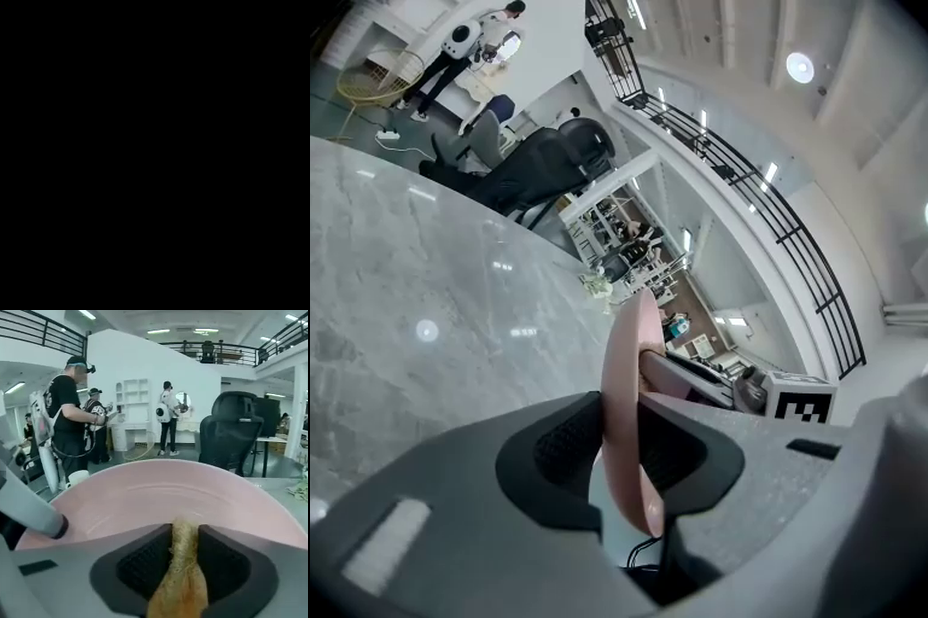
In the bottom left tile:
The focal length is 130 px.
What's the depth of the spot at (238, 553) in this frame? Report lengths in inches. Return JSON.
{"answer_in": 2.2}

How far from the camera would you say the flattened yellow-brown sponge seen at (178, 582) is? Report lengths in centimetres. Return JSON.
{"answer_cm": 9.4}

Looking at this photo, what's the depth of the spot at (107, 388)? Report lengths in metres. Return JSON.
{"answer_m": 3.288}

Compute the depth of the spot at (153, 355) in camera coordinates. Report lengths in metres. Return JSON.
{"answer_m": 2.776}

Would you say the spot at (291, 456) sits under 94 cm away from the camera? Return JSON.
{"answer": false}

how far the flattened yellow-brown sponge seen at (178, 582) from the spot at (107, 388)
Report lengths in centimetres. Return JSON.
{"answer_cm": 400.7}

